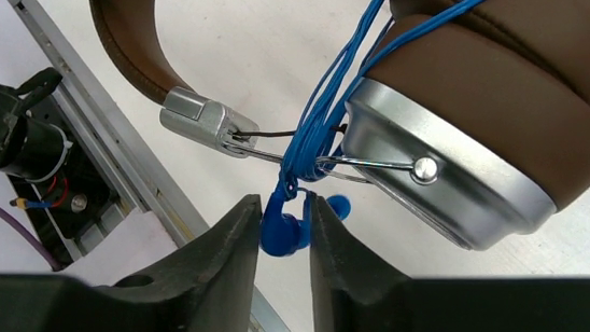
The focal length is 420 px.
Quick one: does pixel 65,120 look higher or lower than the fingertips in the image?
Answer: higher
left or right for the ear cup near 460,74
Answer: right
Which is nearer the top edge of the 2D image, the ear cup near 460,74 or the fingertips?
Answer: the ear cup near 460,74
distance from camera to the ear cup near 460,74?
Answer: ~10.7 centimeters
